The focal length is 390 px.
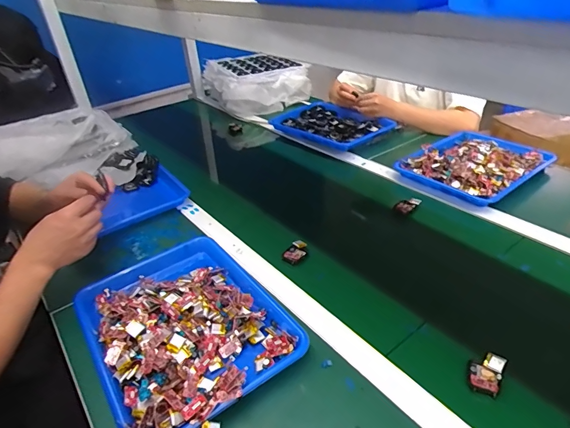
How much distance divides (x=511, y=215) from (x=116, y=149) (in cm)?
95.0

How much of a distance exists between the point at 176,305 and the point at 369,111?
0.793 metres

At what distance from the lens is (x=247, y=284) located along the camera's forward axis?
639 mm

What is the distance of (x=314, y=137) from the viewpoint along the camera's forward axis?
1080 mm

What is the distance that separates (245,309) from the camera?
0.571 m

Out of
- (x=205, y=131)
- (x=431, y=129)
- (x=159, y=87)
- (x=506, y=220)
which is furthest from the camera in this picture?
(x=159, y=87)

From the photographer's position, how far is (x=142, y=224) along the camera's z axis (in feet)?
2.679

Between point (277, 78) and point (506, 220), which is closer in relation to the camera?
point (506, 220)

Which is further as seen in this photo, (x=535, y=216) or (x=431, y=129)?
(x=431, y=129)

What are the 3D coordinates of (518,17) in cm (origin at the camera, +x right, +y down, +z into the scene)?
(14.5, -12.3, 24.1)

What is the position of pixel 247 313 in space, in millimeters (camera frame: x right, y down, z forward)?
(-56, 145, 569)

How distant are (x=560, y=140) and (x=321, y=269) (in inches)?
74.10

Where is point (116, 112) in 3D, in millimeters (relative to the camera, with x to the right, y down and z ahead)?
(-900, -543, 2067)

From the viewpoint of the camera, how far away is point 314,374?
1.643ft

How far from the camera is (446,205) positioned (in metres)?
0.777

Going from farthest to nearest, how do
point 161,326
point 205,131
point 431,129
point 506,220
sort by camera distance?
point 205,131 > point 431,129 > point 506,220 > point 161,326

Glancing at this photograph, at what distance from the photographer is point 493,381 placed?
18.65 inches

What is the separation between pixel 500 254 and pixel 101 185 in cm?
69.9

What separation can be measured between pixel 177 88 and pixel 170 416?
189.3cm

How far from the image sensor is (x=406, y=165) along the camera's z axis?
35.88 inches

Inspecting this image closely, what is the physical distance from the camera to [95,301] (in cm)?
62.7

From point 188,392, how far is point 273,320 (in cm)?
15.7

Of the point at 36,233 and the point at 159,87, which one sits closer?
the point at 36,233
